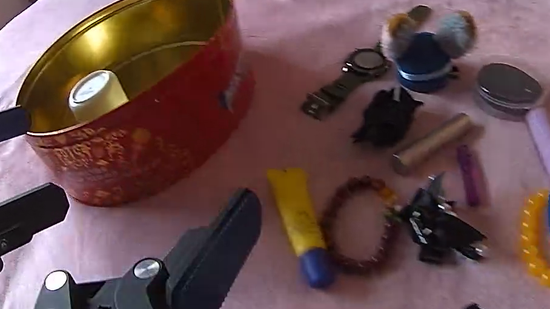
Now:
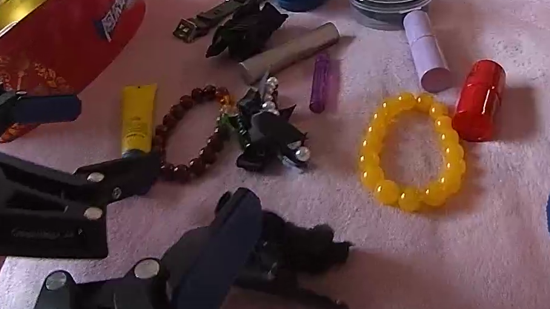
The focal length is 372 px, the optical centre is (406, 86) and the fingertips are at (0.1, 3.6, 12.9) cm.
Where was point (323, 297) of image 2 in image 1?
out of view
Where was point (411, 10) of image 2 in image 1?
[534, 106]
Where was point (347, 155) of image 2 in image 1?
[510, 247]
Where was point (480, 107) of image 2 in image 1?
out of view
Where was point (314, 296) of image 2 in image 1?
out of view
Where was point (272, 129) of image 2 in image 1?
[455, 231]
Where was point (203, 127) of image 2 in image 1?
[370, 220]
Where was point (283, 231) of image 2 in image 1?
out of view
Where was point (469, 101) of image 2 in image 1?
out of view
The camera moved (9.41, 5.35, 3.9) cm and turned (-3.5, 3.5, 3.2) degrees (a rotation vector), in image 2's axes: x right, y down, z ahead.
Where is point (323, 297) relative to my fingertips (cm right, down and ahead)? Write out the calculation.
Match in image 1: out of view, so can't triangulate
Estimated depth ≈ 12.8 cm
Right of the camera ≈ -3.3 cm
Down from the camera ≈ 8.4 cm
Offset = (right, down, depth) - fingertips = (-3.3, 8.4, 12.8) - (0.1, 3.6, 12.9) = (-3.4, 4.8, -0.1) cm
Is that point where the fingertips would close? no
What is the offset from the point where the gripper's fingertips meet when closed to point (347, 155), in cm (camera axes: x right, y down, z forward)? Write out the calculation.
Match in image 1: (510, 247)
Lens distortion: too large to triangulate
Estimated depth ≈ 20.1 cm
Right of the camera = (x - centre x) × depth / focal length = (347 - 406) × 20.1 / 372 = -3.2 cm
Down from the camera = (y - centre y) × depth / focal length = (155 - 86) × 20.1 / 372 = 3.7 cm
Offset = (right, down, depth) - fingertips = (-3.2, 3.7, 20.1) - (0.1, 3.6, 12.9) = (-3.3, 0.1, 7.2) cm
Is that point where the fingertips would close? no
